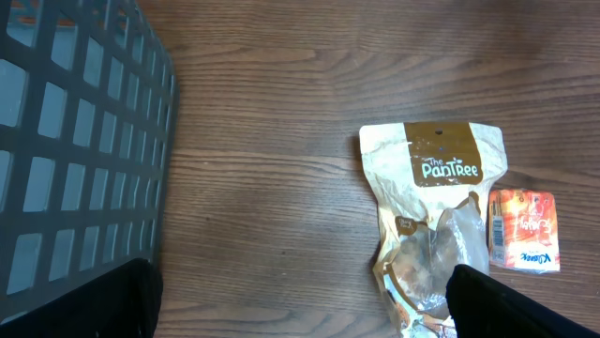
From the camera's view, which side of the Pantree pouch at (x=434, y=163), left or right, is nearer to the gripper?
left
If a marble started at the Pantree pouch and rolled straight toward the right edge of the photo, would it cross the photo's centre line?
no
